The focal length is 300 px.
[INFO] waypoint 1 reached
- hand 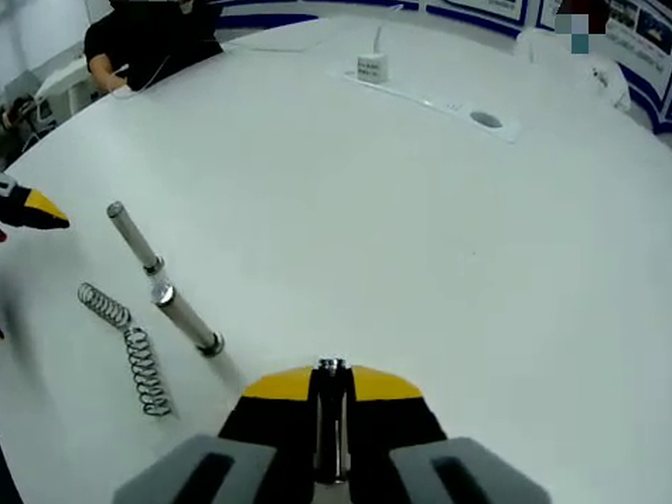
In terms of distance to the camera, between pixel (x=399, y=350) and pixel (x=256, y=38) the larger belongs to pixel (x=256, y=38).
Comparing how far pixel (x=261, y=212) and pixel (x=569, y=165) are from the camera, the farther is pixel (x=569, y=165).
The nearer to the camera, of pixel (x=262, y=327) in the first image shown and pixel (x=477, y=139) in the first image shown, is pixel (x=262, y=327) in the first image shown.
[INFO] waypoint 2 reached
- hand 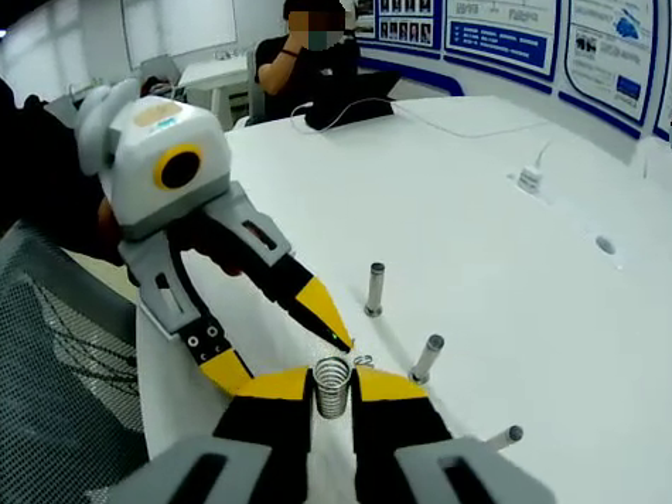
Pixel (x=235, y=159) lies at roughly 526mm from the camera.
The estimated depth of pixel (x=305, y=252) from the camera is 332mm.
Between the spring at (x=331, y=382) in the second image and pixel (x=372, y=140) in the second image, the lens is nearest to the spring at (x=331, y=382) in the second image.
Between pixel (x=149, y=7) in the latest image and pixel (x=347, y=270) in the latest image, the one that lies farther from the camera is pixel (x=149, y=7) in the latest image.
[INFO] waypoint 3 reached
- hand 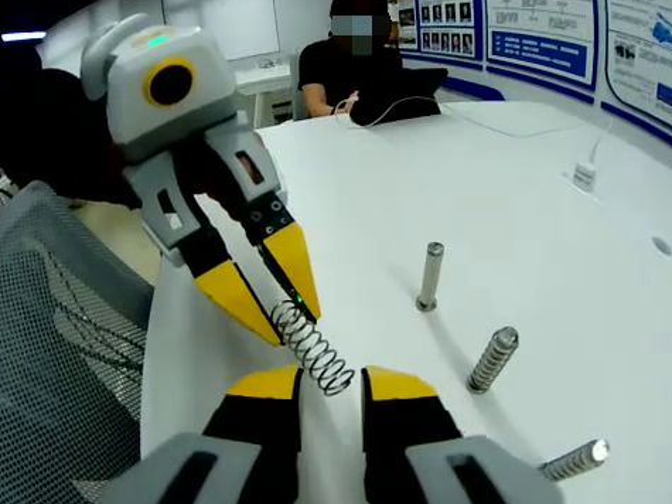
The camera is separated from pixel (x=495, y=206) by 320mm.
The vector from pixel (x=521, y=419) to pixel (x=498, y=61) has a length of 2931mm.
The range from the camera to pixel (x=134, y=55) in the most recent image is 90mm.
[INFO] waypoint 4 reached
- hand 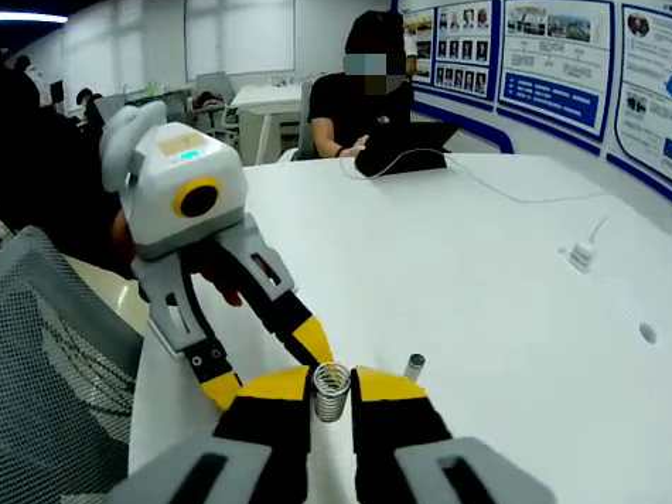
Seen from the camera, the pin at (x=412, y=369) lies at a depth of 190mm.
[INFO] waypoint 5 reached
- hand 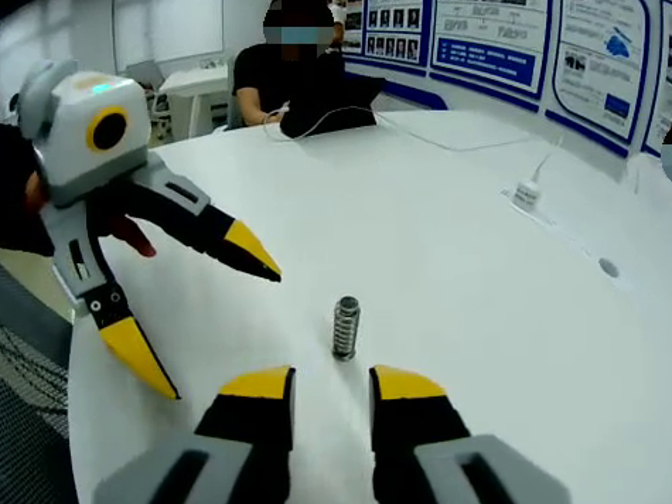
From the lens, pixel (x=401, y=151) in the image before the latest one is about 611mm away.
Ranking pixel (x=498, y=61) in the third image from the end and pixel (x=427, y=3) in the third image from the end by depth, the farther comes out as pixel (x=427, y=3) in the third image from the end.
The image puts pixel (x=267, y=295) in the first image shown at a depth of 171mm.
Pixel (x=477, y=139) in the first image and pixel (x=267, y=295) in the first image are 262mm apart.
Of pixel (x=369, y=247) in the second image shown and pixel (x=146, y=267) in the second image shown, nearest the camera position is pixel (x=146, y=267) in the second image shown.
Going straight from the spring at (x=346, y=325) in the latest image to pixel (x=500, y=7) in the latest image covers 2569mm.
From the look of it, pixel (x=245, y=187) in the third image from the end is 148mm from the camera.
